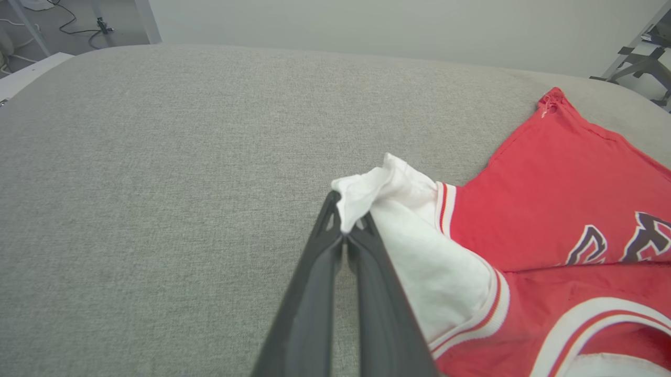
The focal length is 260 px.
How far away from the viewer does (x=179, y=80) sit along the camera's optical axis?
0.870 feet

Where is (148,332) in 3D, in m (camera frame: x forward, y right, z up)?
(0.130, -0.098, -0.080)

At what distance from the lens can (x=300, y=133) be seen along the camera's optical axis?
232 mm

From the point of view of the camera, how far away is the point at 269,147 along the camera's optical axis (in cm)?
21.6

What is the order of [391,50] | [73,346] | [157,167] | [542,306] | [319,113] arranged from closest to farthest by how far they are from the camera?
[73,346] < [542,306] < [157,167] < [319,113] < [391,50]

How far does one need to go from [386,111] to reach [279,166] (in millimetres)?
135

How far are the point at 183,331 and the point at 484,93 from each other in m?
0.40

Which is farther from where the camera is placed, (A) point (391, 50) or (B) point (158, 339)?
(A) point (391, 50)

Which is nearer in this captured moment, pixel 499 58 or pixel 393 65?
pixel 393 65

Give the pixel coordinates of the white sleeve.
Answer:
[420, 261]

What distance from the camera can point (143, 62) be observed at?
0.29 meters

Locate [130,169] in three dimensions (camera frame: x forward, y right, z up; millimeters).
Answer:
(187, -153, 8)

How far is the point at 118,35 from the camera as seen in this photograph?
3.284ft

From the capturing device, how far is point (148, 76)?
26.6cm

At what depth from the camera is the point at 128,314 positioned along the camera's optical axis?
0.13 m

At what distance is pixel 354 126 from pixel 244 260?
155mm

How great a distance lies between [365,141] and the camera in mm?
235

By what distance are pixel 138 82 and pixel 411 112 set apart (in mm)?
288
